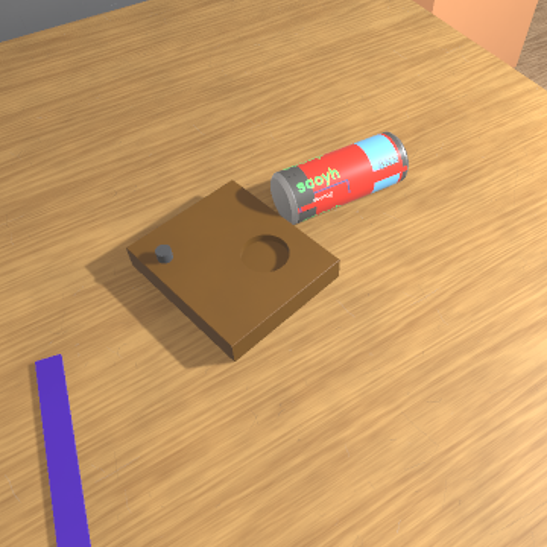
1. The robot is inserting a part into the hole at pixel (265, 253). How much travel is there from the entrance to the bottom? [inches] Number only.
0.3
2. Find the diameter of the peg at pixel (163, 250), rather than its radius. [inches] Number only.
0.5
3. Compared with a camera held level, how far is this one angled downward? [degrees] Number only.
52
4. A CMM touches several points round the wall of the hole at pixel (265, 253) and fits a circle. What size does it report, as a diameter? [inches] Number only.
1.7
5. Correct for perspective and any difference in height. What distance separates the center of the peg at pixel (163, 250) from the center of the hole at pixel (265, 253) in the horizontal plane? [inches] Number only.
3.5
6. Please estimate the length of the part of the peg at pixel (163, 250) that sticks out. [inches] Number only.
0.4
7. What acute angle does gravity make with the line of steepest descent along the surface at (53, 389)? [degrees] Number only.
90
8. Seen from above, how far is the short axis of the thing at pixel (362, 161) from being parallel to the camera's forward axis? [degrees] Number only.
27
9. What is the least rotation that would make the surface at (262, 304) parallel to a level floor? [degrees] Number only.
0
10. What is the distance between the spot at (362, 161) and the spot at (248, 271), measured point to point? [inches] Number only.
6.2
